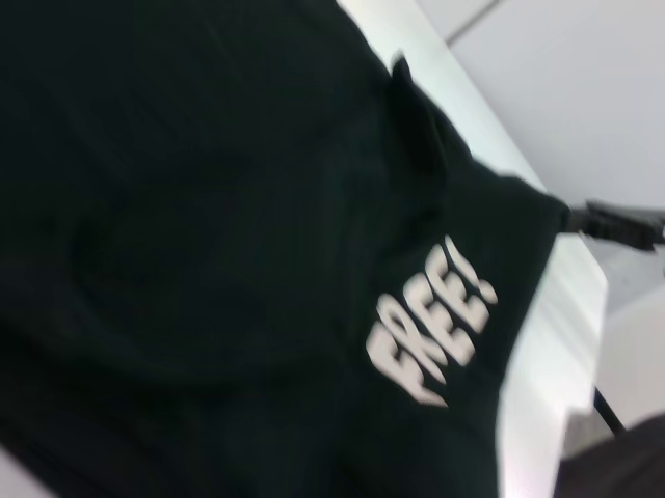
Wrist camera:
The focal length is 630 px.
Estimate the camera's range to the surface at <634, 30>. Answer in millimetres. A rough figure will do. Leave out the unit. 793
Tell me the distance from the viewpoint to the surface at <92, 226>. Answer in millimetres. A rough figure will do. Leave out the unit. 236
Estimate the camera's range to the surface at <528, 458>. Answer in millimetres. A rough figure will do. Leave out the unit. 392
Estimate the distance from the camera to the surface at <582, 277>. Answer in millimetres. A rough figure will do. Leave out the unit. 751
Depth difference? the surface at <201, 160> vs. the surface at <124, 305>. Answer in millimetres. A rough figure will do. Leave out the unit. 80
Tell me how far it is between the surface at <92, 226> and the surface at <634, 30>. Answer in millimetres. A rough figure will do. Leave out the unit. 775
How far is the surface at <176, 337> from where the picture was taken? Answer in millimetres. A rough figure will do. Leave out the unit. 233
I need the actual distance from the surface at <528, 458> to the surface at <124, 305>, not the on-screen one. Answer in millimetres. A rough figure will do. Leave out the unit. 279
